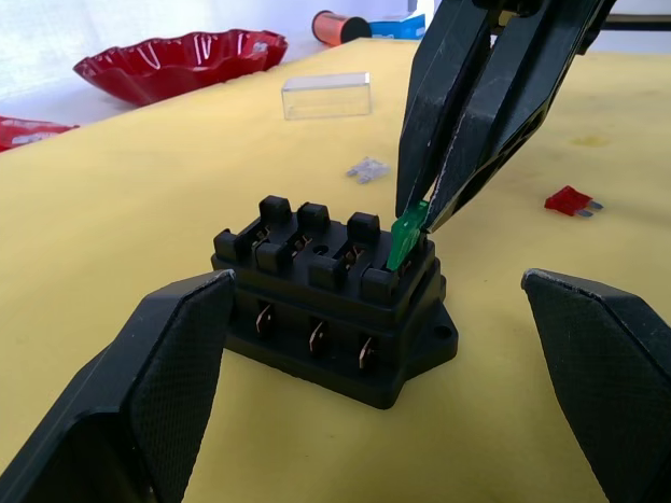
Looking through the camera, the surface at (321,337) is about 125 millimeters away.
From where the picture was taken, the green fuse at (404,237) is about 113 millimeters away.
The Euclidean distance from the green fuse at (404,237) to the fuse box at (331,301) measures 27 millimeters.
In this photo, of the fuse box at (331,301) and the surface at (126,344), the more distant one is the fuse box at (331,301).
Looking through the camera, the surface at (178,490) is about 69 millimeters away.
